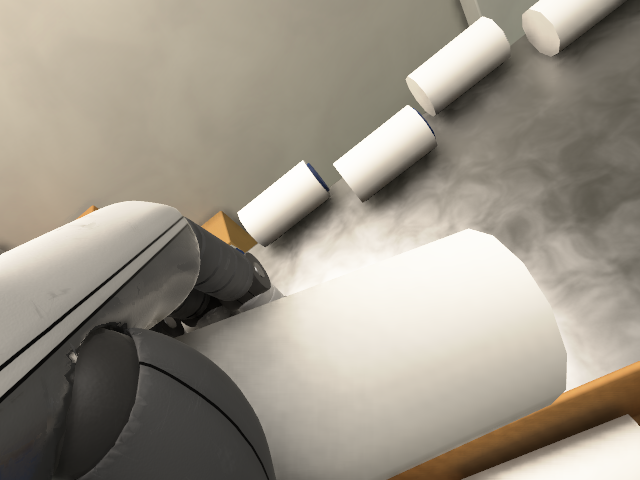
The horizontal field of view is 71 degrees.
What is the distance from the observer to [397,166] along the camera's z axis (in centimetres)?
74.7

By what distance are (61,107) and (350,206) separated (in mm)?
1228

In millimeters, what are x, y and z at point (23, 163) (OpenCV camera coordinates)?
(-1051, -271, 1578)

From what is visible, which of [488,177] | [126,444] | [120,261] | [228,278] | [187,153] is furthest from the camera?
[187,153]

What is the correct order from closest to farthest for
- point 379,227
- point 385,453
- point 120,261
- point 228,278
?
1. point 120,261
2. point 385,453
3. point 228,278
4. point 379,227

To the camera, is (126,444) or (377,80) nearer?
(126,444)

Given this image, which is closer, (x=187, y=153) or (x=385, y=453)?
(x=385, y=453)

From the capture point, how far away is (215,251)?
18.8 cm

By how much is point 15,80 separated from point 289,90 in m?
0.913

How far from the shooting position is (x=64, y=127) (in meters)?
1.552

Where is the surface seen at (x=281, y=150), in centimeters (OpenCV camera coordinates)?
(-16.2, -37.8, 187.8)

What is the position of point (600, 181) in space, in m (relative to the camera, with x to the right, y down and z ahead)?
(0.366, -0.076, 0.580)

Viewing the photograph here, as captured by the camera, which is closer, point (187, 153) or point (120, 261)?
point (120, 261)

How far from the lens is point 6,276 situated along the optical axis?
0.089 m

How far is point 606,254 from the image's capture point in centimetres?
52.5

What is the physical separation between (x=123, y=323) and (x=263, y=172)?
1.841 meters

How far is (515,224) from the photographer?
0.612 m

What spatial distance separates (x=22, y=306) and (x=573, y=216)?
0.622 meters

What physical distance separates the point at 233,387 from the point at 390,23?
1.839 m

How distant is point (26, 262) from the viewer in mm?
96

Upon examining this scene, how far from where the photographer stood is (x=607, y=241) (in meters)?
0.533

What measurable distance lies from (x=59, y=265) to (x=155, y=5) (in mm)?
1598

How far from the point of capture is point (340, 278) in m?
0.205
